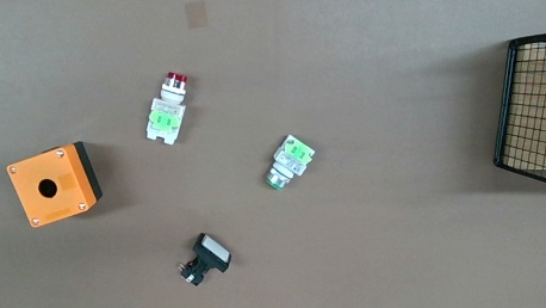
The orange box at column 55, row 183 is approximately 9 cm in width.
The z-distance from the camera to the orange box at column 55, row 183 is 52 cm.
